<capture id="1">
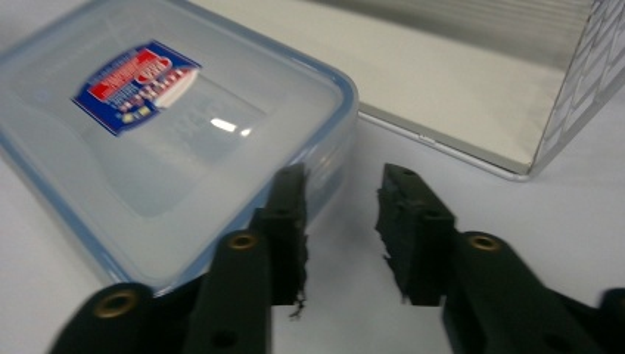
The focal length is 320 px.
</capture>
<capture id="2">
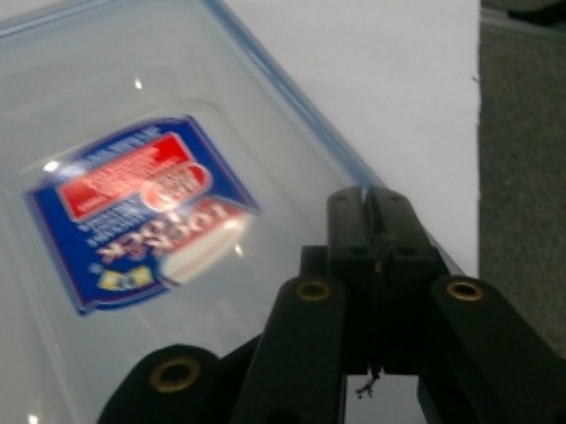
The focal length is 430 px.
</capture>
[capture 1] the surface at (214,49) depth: 16.0 centimeters.
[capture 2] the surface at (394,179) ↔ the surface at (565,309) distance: 78.9 centimeters.
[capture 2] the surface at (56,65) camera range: 24.3 centimeters.
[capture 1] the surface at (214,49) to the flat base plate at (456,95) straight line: 14.4 centimeters.
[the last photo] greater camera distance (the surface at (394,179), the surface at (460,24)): The surface at (460,24).
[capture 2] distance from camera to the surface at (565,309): 78.9 centimeters.
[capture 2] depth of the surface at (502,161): 94.4 centimeters.
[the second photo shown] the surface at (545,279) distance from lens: 81.6 centimeters.
